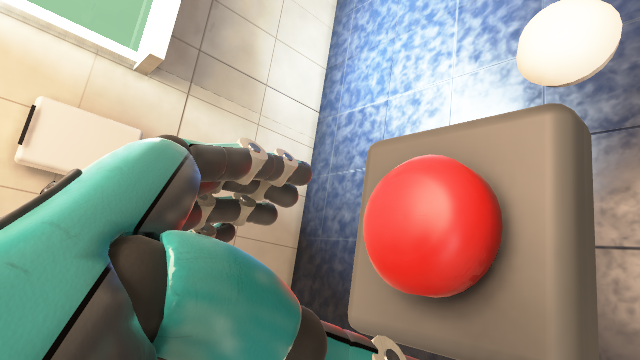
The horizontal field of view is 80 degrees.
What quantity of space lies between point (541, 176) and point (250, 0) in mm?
1823

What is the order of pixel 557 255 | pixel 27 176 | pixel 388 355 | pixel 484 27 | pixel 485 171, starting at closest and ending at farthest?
pixel 388 355
pixel 557 255
pixel 485 171
pixel 27 176
pixel 484 27

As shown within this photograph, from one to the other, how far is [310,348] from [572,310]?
127 mm

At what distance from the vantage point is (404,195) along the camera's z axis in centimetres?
17.8

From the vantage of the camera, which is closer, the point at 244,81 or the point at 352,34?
the point at 244,81

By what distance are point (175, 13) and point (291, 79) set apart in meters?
0.660

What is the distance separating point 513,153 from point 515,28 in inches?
51.41

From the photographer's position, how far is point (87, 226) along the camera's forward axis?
5.3cm

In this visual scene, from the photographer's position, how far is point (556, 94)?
109.3cm

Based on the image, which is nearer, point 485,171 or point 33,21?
point 485,171

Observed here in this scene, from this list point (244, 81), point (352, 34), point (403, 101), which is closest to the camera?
point (403, 101)

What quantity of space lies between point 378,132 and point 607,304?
962 mm

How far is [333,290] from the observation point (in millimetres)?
1532

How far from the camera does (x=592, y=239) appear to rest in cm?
16.4

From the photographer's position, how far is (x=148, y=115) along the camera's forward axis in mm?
1389

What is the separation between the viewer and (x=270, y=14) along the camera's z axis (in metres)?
1.806

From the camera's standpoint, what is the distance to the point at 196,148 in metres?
0.091

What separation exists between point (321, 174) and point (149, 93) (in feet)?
2.645

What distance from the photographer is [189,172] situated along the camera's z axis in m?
0.077

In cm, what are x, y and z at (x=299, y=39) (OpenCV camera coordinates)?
(-10.3, -70.8, 191.3)

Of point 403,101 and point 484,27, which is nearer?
point 484,27

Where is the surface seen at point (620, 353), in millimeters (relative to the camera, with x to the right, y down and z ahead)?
(662, 382, 836)

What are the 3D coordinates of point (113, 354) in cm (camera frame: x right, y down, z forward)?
(-2.5, 2.1, 4.5)
